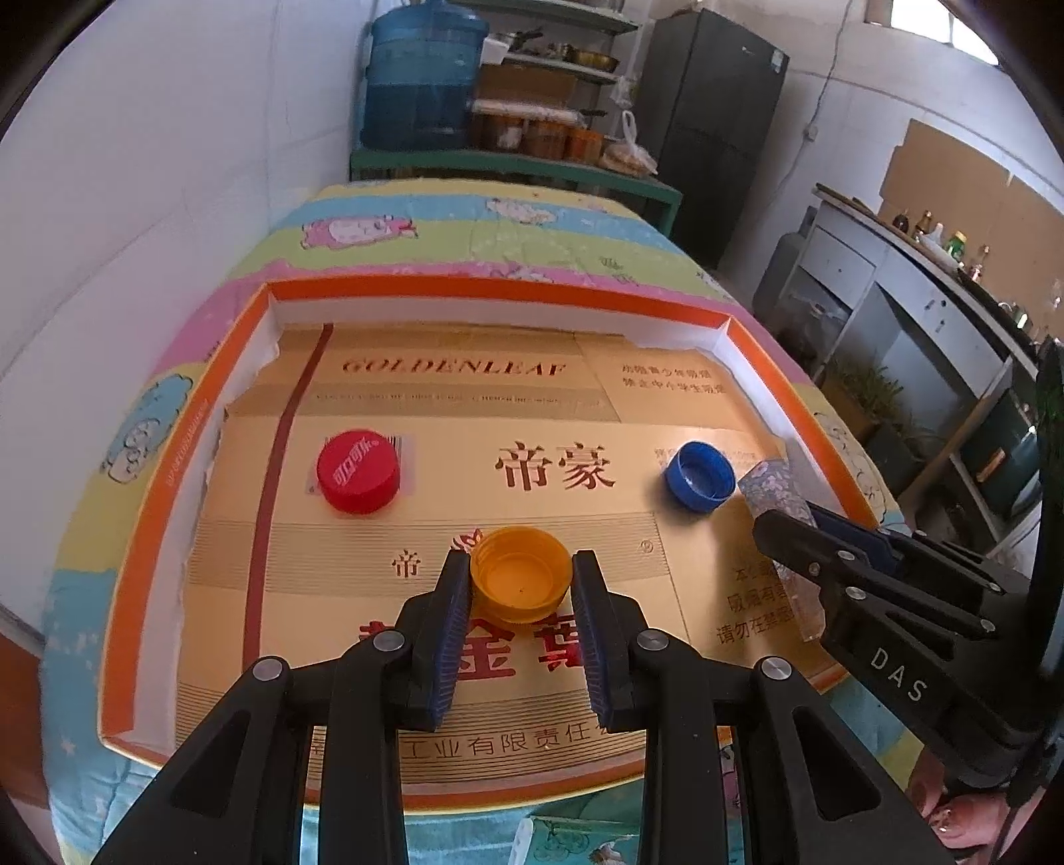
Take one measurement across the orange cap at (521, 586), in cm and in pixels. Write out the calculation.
Actual span: about 3.1 cm
Opposite edges: (519, 525), (523, 626)
Span in the image = sqrt((523 - 519)^2 + (626 - 525)^2) = 101 px
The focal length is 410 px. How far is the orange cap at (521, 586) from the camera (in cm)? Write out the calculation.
Depth = focal length * actual span / span in the image = 410 * 3.1 / 101 = 12.6 cm
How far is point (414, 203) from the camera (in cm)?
41.6
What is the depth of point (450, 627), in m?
0.088
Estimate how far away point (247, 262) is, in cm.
27.9
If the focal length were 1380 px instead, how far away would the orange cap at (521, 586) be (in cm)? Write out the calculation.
Depth = focal length * actual span / span in the image = 1380 * 3.1 / 101 = 42.4 cm
